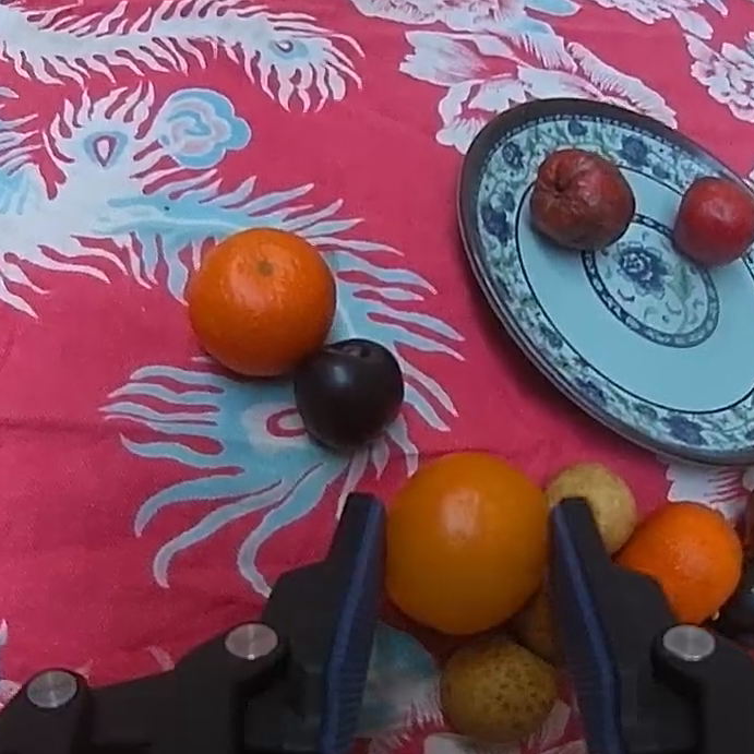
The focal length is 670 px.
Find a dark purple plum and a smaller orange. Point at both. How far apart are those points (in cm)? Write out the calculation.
Dark purple plum: at (350, 392), depth: about 14.3 cm
Smaller orange: at (683, 559), depth: about 13.9 cm
Gap in the image plane: about 8.3 cm
Depth gap = 14.3 - 13.9 = 0.4 cm
Distance = sqrt(gap in the image plane^2 + depth gap^2) = sqrt(8.3^2 + 0.4^2) = 8.3 cm
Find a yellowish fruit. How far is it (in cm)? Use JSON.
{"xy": [498, 690], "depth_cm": 12.1}
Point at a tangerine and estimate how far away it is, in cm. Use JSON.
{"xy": [263, 302], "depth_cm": 14.0}
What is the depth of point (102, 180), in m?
0.170
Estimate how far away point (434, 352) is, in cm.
18.0
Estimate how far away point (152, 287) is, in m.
0.160
